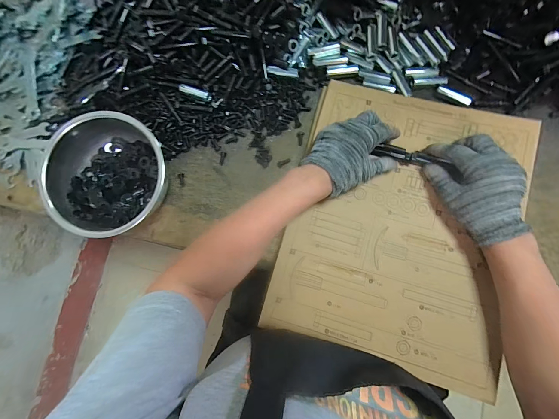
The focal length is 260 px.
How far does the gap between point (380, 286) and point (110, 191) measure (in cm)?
40.7

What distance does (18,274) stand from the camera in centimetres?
67.3

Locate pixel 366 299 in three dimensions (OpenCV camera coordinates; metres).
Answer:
(0.115, 0.119, 0.340)

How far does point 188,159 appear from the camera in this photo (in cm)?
40.9

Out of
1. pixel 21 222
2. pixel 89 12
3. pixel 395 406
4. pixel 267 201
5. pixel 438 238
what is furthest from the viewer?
pixel 21 222

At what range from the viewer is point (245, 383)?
0.206 m

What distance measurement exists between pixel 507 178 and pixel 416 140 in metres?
0.118

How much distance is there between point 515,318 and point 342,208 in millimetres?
222

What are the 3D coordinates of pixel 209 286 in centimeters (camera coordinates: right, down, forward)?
(-7.8, 8.6, 28.5)

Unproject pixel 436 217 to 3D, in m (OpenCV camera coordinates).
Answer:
(0.211, 0.011, 0.346)

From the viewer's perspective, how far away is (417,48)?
0.377 m

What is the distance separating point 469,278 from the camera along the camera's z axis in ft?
1.072

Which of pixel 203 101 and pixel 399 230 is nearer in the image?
pixel 399 230

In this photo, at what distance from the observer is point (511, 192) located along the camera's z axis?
28.7 centimetres

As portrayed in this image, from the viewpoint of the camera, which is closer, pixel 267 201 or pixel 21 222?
pixel 267 201

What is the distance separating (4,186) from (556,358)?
726 millimetres

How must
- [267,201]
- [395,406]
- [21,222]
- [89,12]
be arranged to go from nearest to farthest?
[395,406] → [267,201] → [89,12] → [21,222]

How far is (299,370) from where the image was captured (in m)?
0.223

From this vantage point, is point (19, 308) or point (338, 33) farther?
point (19, 308)

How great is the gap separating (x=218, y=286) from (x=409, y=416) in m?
0.213

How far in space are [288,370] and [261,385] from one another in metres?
0.029

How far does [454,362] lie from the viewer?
12.29 inches

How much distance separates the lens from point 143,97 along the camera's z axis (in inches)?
15.54
